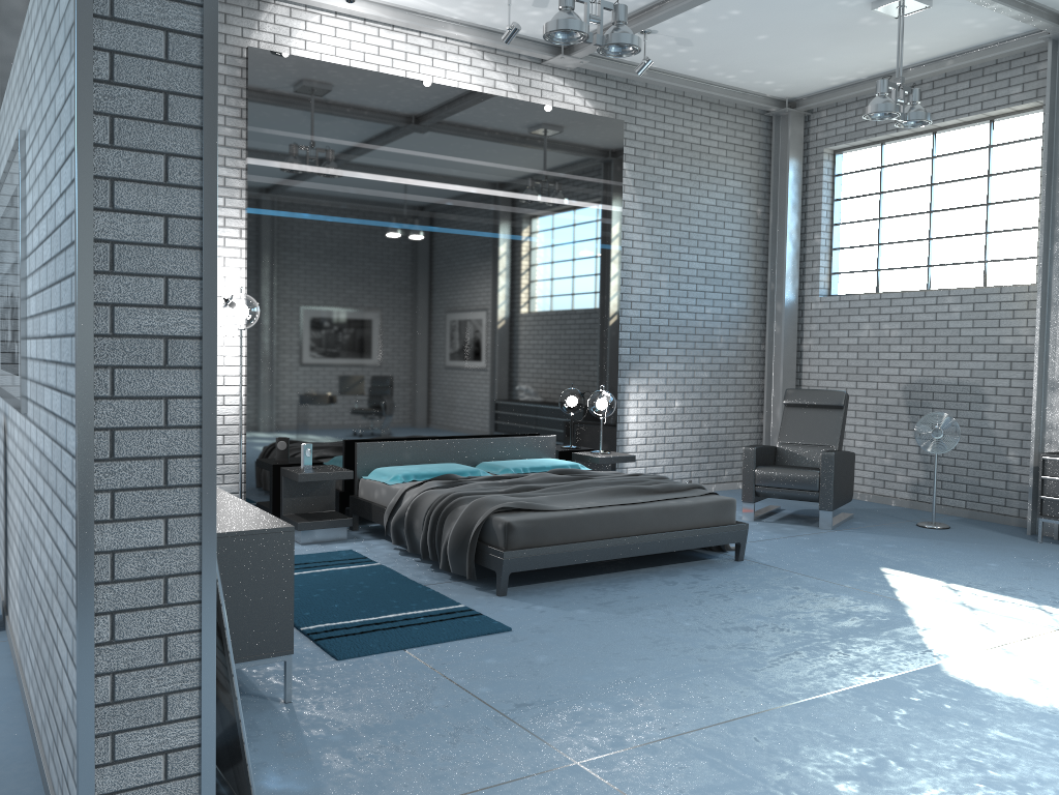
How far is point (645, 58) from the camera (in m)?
7.444
